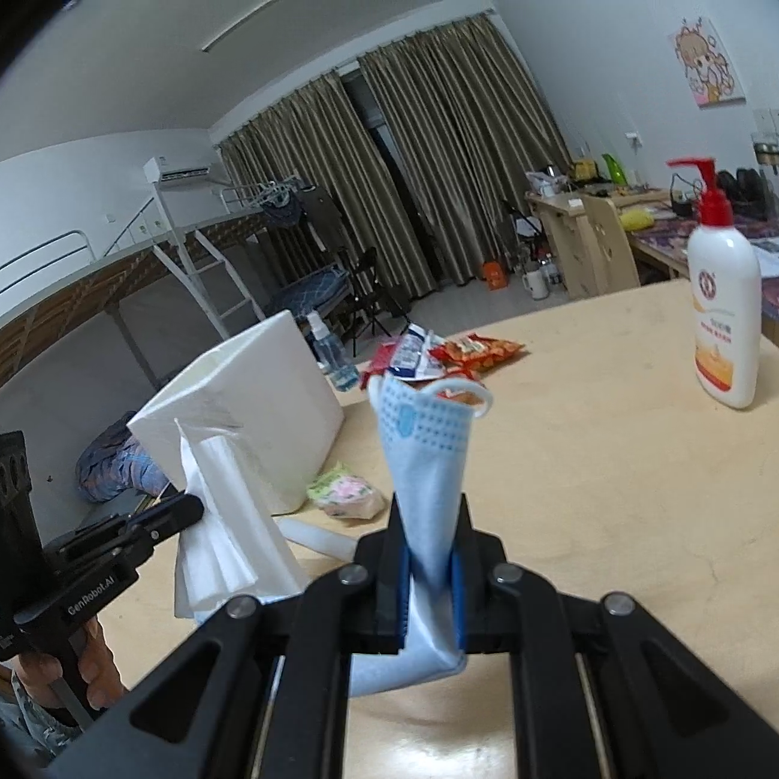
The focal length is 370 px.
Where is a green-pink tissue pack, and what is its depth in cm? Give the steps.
Position in the image: (346, 495)
Opposite edges: (332, 517), (362, 477)
Size in the image = sqrt((362 - 332)^2 + (517 - 477)^2) = 50 px
Real size ≈ 4.2 cm
Depth = focal length * real size / size in the image = 370 * 4.2 / 50 = 31.1 cm
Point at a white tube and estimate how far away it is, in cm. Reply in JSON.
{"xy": [313, 540], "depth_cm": 29.4}
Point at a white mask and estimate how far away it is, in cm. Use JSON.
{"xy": [217, 510], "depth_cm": 18.7}
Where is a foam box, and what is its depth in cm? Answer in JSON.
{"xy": [259, 408], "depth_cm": 32.1}
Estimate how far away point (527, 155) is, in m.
2.698
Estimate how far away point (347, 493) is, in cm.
29.4
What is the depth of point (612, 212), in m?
0.654
